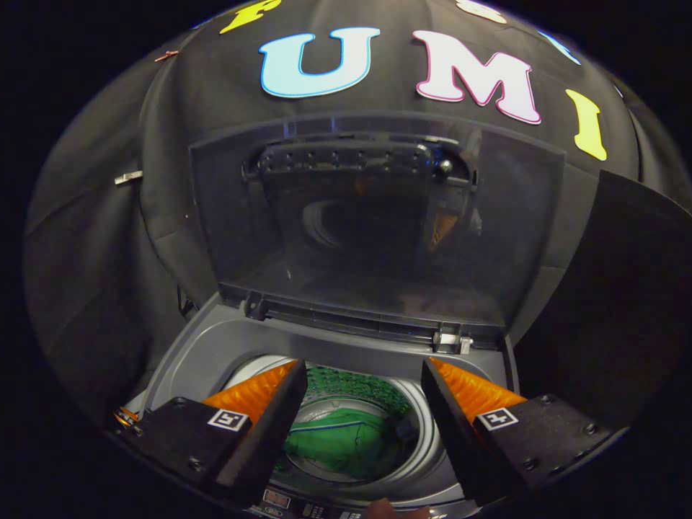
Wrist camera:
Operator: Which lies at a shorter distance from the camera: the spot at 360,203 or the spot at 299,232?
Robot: The spot at 360,203.
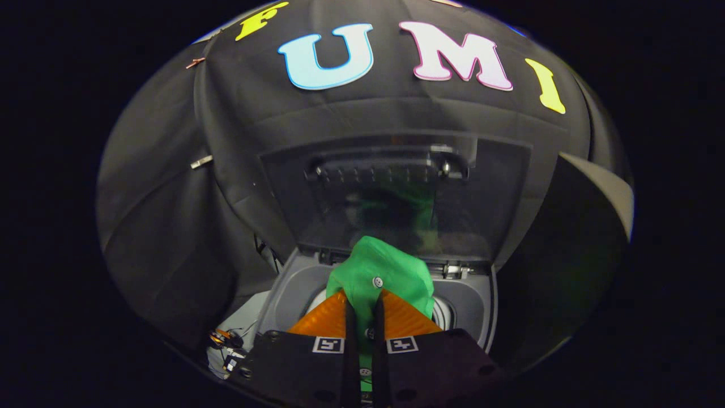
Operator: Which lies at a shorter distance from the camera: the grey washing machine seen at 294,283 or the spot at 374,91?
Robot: The grey washing machine seen at 294,283.
